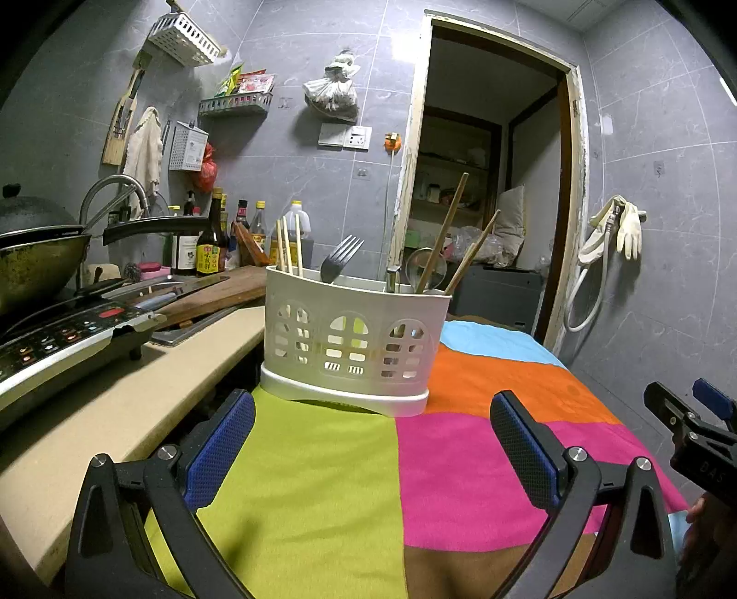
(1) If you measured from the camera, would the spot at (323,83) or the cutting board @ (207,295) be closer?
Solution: The cutting board @ (207,295)
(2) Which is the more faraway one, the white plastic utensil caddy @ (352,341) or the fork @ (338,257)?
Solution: The fork
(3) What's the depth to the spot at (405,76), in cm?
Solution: 74.8 centimetres
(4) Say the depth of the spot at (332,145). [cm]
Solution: 81.5 centimetres
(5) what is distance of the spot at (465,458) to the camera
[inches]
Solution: 8.4 inches
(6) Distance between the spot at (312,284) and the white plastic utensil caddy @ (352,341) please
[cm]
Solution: 6.2 centimetres
